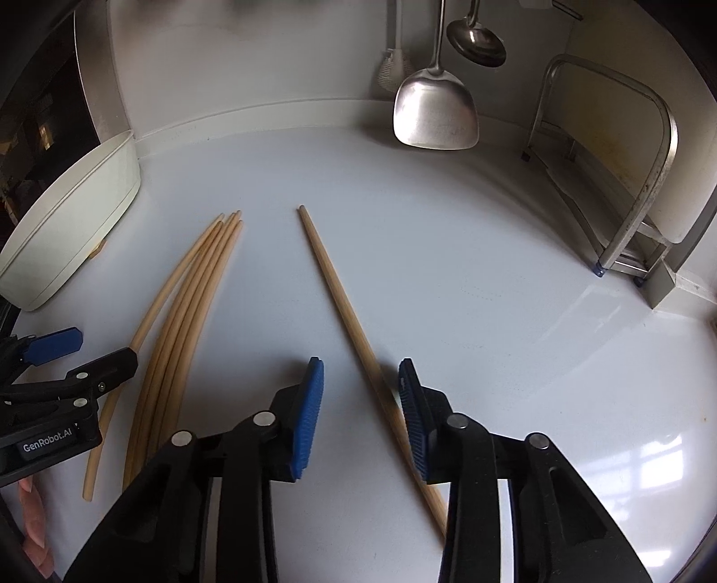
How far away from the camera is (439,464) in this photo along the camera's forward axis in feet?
0.221

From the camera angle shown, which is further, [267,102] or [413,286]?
[267,102]

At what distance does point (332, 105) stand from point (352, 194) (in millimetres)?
193

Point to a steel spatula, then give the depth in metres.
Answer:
(434, 112), 0.226 metres

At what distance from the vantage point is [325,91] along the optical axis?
0.285m

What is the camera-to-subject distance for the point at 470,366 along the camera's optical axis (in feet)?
0.423

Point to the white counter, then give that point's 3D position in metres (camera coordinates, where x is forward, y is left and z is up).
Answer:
(448,250), at (0.175, -0.059, 0.036)

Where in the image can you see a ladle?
(477,38)

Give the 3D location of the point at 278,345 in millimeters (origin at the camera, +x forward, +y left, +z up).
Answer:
(136, 41, -20)

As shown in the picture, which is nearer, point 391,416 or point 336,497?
point 336,497

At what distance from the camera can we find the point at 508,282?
0.527ft

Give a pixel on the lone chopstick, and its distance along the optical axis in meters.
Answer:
(345, 309), 0.147 meters

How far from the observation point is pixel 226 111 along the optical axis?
301mm

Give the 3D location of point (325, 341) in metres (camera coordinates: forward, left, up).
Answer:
(0.137, 0.017, -0.018)

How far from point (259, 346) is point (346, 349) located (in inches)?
1.78

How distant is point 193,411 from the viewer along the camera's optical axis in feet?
0.371

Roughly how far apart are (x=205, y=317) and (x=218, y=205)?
122 mm

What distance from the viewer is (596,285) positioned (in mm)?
160

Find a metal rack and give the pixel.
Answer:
(636,179)

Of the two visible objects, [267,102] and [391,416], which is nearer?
[391,416]

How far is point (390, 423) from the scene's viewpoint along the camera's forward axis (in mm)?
114

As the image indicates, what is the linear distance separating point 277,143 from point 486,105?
275 millimetres
